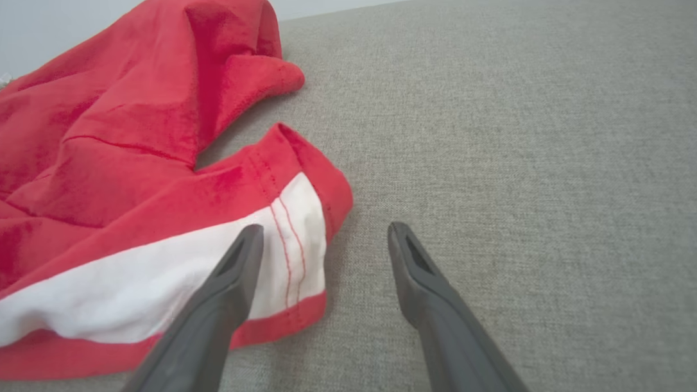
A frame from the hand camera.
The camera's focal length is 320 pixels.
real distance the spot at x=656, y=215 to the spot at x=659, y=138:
2.0 inches
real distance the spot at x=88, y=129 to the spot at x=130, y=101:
1.0 inches
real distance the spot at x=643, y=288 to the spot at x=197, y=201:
6.5 inches
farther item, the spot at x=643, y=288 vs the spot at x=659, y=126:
the spot at x=659, y=126
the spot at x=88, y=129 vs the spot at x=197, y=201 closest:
the spot at x=197, y=201
